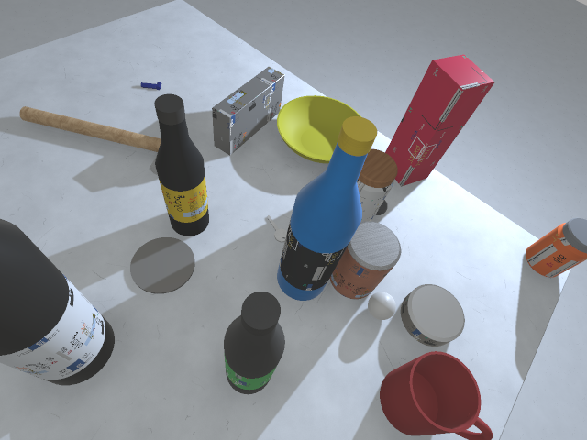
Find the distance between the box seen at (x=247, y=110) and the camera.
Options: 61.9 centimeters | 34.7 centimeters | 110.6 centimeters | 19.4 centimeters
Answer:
61.9 centimeters
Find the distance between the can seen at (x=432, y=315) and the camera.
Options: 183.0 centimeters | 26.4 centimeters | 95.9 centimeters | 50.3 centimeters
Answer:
50.3 centimeters
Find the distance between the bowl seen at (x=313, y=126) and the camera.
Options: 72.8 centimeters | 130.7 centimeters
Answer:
72.8 centimeters
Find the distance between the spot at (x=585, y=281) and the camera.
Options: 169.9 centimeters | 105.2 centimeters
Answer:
169.9 centimeters
